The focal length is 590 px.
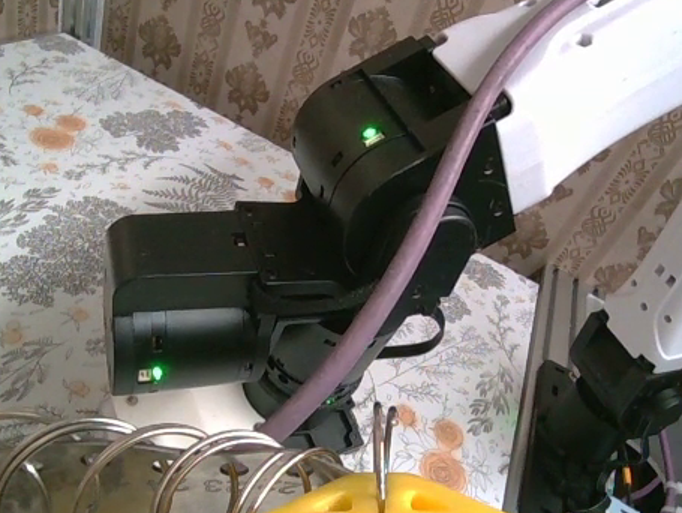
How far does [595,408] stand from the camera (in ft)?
1.487

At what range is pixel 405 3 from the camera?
2.270 ft

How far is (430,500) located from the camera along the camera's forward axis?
78 mm

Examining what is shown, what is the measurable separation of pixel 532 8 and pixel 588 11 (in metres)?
0.021

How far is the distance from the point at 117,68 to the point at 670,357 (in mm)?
719

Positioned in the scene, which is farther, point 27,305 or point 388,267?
point 27,305

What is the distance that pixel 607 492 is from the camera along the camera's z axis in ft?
1.580

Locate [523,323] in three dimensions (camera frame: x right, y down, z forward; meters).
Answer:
(0.205, 0.075, 0.640)

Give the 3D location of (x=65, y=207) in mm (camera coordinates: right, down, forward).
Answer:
(-245, -43, 533)

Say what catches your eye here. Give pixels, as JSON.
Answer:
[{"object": "keyring", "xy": [379, 444]}, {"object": "metal rings", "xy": [81, 503]}]

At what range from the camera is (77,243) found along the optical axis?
0.504 metres

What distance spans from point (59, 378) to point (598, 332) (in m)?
0.391

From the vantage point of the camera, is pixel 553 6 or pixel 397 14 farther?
pixel 397 14

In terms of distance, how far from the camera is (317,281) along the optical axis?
218 mm

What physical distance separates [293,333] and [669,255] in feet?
0.879

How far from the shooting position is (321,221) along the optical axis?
240 mm

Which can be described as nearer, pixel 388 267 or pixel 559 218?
pixel 388 267

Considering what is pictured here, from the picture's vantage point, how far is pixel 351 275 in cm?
22.2
